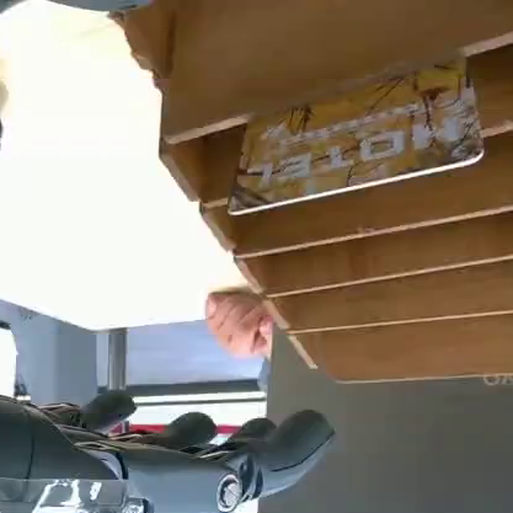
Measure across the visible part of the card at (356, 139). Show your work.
Actual size ≈ 5.2 cm
Edge pixels: (235, 173), (476, 107)
Size in pixels = √((476 - 235)² + (173 - 107)²) = 250 px
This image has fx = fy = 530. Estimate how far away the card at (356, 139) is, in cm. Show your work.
Distance from the camera = focal length × actual size / size in pixels = 530 × 5.2 / 250 = 11.0 cm
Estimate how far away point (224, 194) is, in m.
0.165
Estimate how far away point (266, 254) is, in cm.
18.1
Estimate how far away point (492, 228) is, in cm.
16.6
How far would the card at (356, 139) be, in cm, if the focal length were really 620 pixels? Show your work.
Distance from the camera = focal length × actual size / size in pixels = 620 × 5.2 / 250 = 12.9 cm
